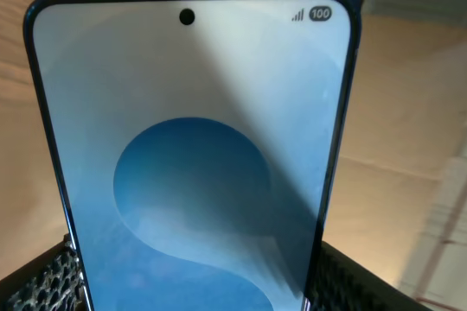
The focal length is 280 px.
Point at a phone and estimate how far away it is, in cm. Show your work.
Position in the image: (193, 87)
Opposite edges: (51, 155), (336, 155)
Apparent span = 336 - 51 = 285 px
True span ≈ 7.5 cm
Depth = focal length * true span / apparent span = 280 * 7.5 / 285 = 7.4 cm
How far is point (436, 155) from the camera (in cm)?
77.8
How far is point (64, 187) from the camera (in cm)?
7.9
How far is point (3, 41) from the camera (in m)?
0.237
